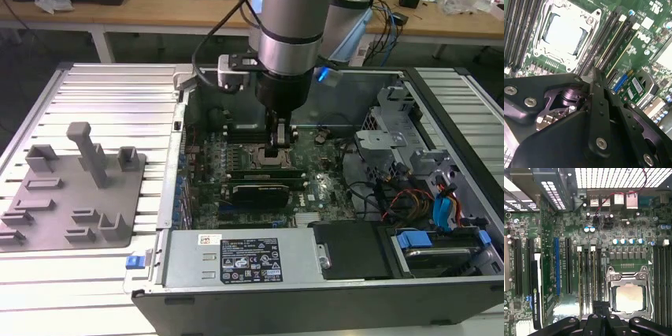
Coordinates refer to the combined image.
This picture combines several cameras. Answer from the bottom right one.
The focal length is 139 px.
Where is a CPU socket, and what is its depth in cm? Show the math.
Pixel: (629, 290)
Opposite edges: (604, 293), (651, 292)
Size in pixels = √((651 - 604)² + (293 - 292)²) = 47 px
True size ≈ 7.6 cm
Depth = focal length · true size / size in pixels = 139 · 7.6 / 47 = 22.5 cm
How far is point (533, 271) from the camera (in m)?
0.156
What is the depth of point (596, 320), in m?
0.111
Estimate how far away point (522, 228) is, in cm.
22.4
